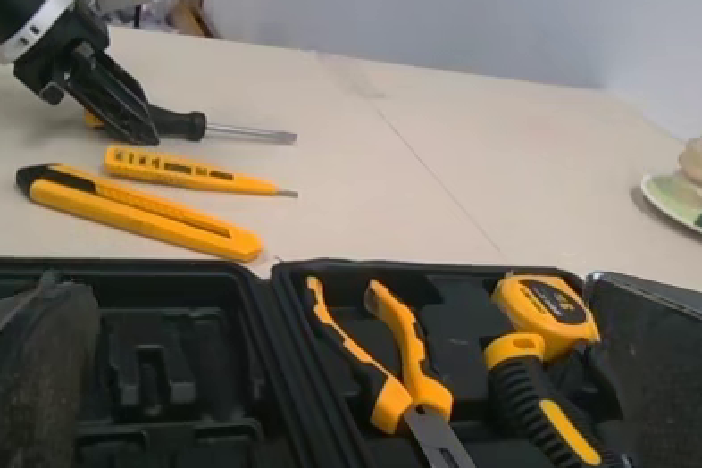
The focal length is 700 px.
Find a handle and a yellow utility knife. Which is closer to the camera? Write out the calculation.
Handle: at (384, 397), depth ≈ 27.4 cm
Yellow utility knife: at (56, 186), depth ≈ 39.2 cm
Compare the depths: 27.4 < 39.2
Answer: handle
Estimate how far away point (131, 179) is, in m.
0.44
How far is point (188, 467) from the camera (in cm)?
23.5
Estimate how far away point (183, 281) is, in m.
0.32
